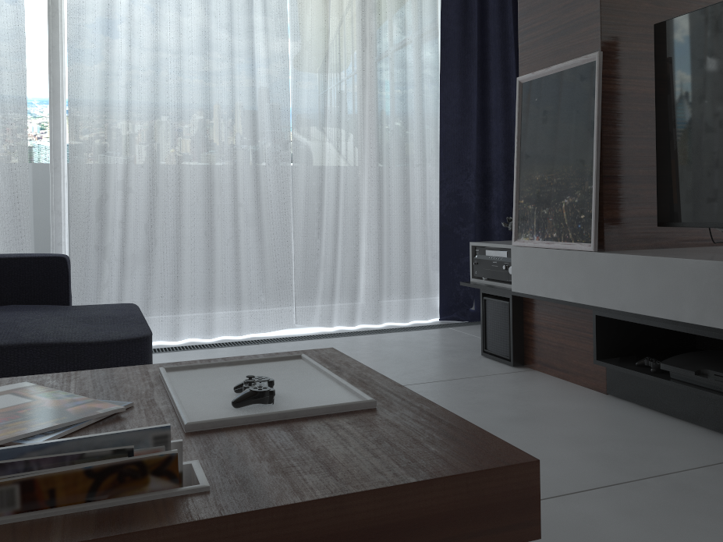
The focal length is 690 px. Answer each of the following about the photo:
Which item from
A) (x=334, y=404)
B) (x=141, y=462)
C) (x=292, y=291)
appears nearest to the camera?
(x=141, y=462)

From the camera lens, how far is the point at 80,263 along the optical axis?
133 inches

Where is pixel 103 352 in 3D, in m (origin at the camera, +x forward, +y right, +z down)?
(2.07, -0.76, 0.24)

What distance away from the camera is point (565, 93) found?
2537 millimetres

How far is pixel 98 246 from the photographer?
3357 millimetres

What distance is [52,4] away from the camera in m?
3.33

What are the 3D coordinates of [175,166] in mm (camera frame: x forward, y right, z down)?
(3485, -951, -533)

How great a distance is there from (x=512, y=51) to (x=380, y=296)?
5.57ft

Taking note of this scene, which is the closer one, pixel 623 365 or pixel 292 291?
pixel 623 365

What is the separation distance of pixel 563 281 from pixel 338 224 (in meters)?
1.57

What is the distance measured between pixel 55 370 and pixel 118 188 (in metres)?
1.59

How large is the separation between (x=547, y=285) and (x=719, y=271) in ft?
2.57

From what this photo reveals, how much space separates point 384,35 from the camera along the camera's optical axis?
390cm

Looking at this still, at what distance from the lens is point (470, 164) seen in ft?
13.3

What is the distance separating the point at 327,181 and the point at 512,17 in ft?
5.05

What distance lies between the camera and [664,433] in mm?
2041

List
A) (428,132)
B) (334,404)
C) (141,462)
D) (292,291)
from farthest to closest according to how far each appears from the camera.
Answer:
(428,132) > (292,291) > (334,404) > (141,462)

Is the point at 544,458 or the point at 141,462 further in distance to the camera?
the point at 544,458

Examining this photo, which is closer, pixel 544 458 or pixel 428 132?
pixel 544 458

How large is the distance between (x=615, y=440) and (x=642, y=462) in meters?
0.17

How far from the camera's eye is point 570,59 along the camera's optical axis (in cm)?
251

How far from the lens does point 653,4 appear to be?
2.43m

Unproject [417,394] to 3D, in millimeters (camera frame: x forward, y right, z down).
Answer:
(1208, 97, 212)
